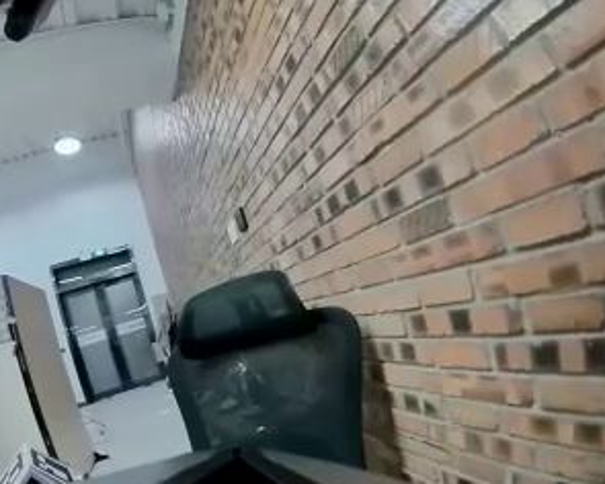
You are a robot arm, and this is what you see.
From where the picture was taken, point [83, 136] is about 521 cm away.
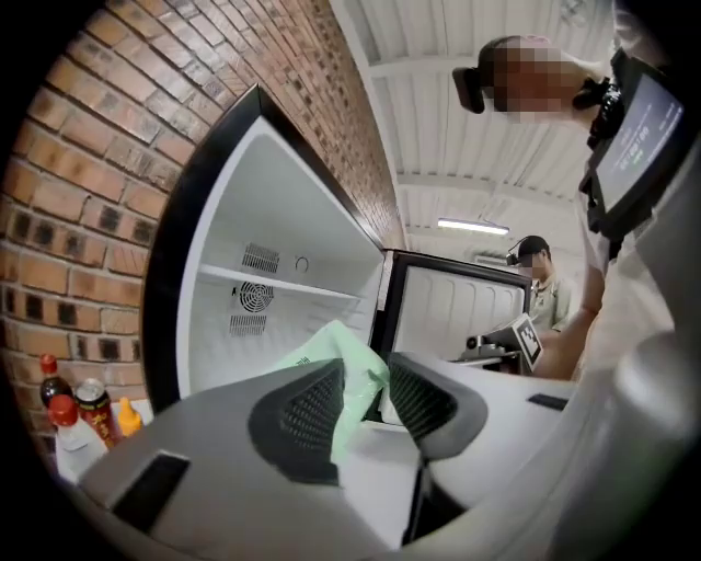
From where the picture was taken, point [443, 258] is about 39 cm away.
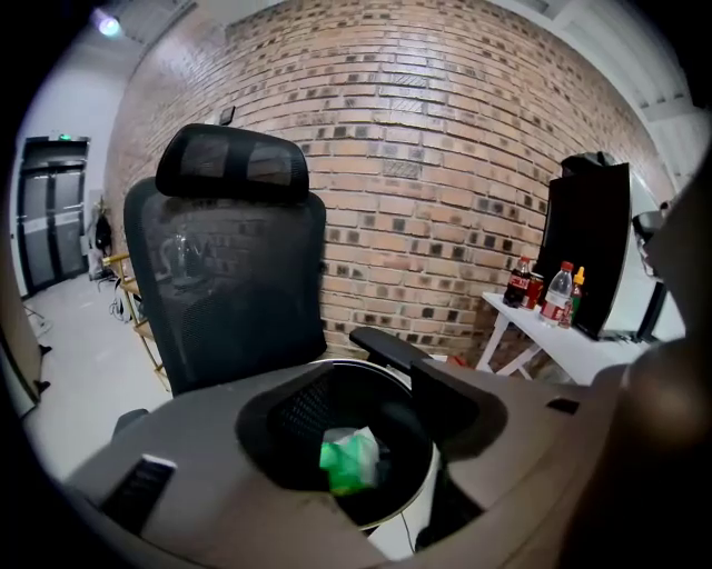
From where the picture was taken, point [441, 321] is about 61 cm away.
